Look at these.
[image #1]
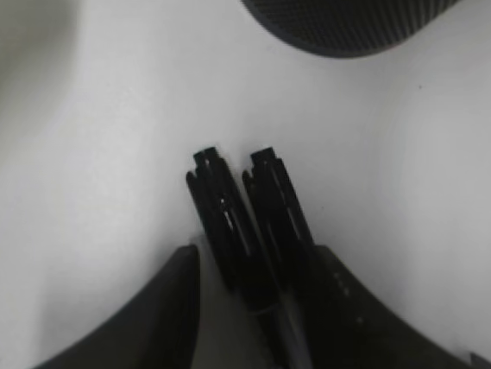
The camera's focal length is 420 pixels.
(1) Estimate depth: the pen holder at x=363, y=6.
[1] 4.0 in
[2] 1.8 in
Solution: [1] 4.0 in
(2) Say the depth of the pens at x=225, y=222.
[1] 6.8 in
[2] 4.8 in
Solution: [2] 4.8 in
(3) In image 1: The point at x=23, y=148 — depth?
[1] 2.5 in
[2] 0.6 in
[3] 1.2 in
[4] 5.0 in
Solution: [4] 5.0 in
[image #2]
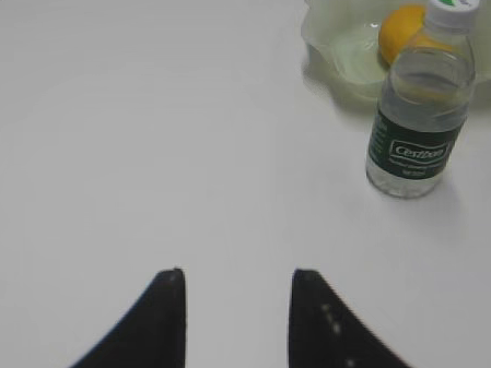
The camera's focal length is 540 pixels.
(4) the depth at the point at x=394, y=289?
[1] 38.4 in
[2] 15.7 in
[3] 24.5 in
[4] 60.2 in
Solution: [2] 15.7 in
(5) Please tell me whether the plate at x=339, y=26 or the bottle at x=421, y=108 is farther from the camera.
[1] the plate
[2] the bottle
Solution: [1] the plate
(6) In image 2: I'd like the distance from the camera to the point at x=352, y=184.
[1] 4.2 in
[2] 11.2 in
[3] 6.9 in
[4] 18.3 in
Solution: [4] 18.3 in
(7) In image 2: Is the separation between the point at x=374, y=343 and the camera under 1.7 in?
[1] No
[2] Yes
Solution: [1] No
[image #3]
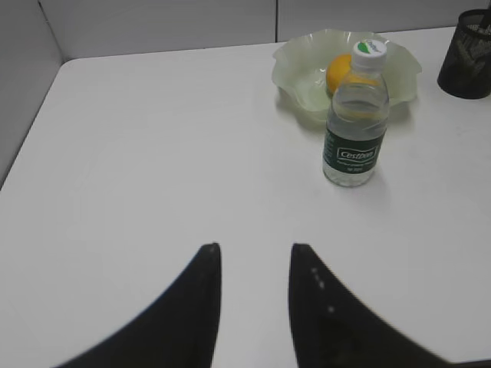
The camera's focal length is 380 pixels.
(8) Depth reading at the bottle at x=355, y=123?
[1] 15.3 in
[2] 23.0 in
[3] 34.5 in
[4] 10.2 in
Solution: [1] 15.3 in
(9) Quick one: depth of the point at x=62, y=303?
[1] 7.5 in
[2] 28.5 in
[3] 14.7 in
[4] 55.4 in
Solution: [3] 14.7 in
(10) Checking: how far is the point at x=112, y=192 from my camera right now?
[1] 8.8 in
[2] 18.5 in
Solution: [2] 18.5 in
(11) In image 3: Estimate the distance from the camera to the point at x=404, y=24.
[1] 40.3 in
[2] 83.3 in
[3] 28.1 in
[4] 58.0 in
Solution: [3] 28.1 in
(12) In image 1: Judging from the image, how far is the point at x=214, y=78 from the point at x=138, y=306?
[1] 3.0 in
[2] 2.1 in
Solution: [1] 3.0 in
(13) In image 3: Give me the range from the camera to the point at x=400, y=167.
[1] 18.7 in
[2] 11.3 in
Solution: [1] 18.7 in
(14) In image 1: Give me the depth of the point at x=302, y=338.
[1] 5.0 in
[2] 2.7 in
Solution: [1] 5.0 in
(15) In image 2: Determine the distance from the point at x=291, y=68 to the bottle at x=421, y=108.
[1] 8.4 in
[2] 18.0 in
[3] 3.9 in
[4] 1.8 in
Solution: [1] 8.4 in
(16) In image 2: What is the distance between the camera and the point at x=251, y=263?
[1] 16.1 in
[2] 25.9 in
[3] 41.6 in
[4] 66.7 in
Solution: [1] 16.1 in
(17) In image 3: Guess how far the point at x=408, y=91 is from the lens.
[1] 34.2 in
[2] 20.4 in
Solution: [2] 20.4 in
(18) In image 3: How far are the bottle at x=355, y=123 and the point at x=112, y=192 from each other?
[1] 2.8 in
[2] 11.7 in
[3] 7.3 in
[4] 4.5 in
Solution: [2] 11.7 in
